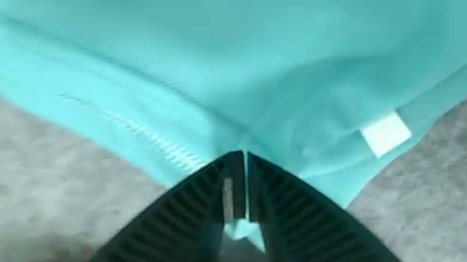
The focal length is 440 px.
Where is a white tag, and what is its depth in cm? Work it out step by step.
Pixel: (384, 135)
Endpoints: (368, 144), (403, 122)
Span in pixels = √((403 − 368)² + (144 − 122)²) = 41 px
Physical span ≈ 1.4 cm
Depth = focal length × physical span ÷ span in pixels = 440 × 1.4 ÷ 41 = 15.0 cm
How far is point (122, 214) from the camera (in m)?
0.184
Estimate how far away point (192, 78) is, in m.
0.148
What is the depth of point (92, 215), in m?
0.184
